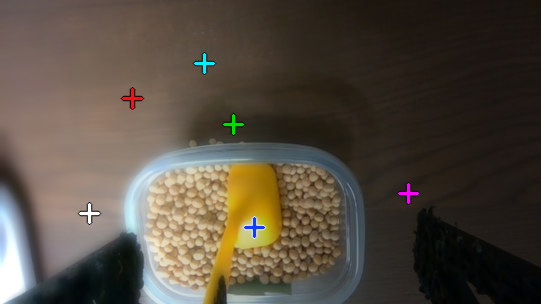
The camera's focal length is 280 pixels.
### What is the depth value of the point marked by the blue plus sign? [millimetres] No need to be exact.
Around 181 mm.

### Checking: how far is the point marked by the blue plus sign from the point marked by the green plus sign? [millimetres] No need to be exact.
Around 98 mm.

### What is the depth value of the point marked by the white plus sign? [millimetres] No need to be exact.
Around 269 mm.

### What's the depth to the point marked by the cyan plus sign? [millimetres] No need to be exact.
Around 235 mm.

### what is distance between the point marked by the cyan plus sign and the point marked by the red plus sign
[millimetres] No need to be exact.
Around 74 mm.

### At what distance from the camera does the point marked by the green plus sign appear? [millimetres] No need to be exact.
Around 242 mm.

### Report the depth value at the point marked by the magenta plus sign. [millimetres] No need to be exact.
Around 242 mm.

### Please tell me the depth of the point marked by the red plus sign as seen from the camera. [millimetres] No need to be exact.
Around 245 mm.

